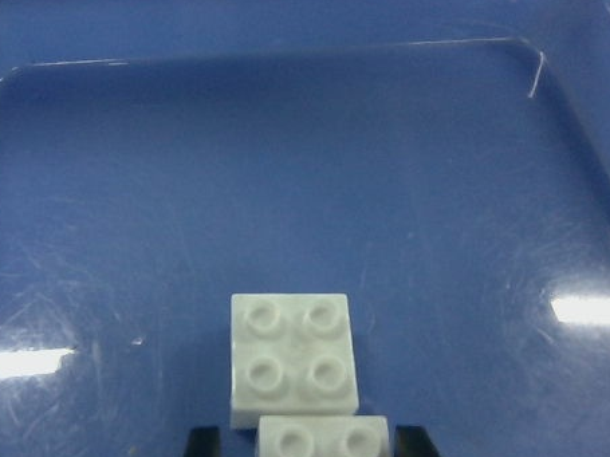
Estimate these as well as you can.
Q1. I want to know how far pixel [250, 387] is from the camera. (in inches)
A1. 6.1 inches

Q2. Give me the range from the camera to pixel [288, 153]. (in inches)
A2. 8.7 inches

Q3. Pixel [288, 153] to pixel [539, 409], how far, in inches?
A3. 4.5 inches

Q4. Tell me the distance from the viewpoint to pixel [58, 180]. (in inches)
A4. 8.0 inches

